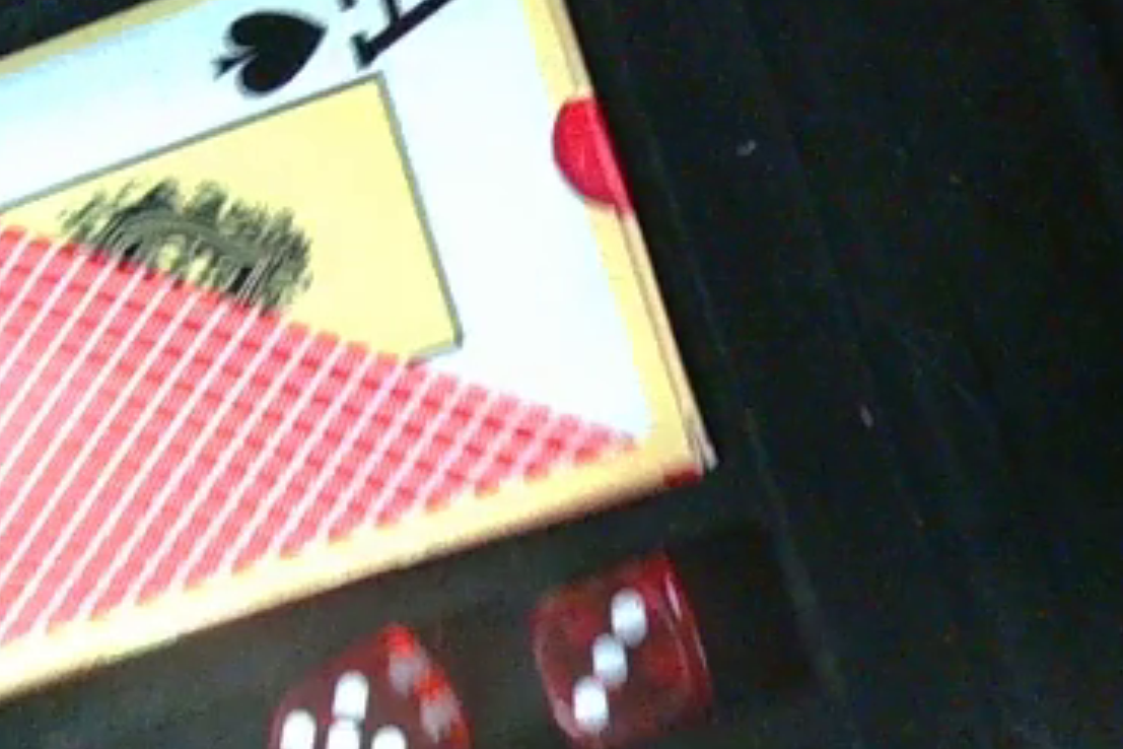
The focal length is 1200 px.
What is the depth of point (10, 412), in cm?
11.9
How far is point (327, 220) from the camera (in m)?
0.117
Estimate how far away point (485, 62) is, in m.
0.117
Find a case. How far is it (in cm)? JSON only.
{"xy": [1042, 528], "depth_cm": 13.1}
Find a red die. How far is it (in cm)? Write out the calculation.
Position in the image: (616, 643)
Opposite edges: (591, 580), (648, 734)
Size in pixels = sqrt((648 - 591)**2 + (734 - 580)**2) = 164 px
Real size ~ 1.7 cm
Depth = focal length * real size / size in pixels = 1200 * 1.7 / 164 = 12.4 cm
